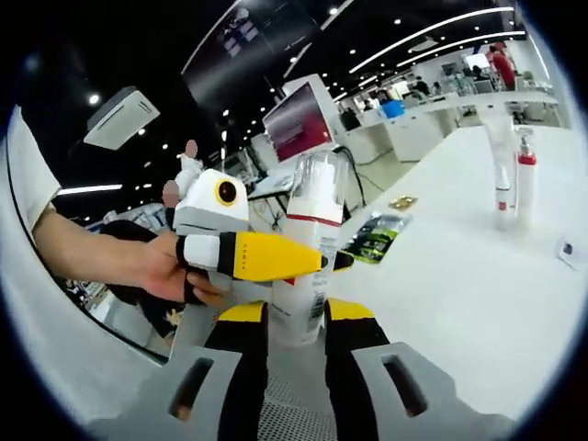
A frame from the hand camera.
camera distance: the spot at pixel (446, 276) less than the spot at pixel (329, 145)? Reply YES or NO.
YES

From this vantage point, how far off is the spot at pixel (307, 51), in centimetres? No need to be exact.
295

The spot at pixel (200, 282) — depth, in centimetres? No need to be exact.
17

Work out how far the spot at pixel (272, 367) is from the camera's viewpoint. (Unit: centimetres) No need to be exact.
22

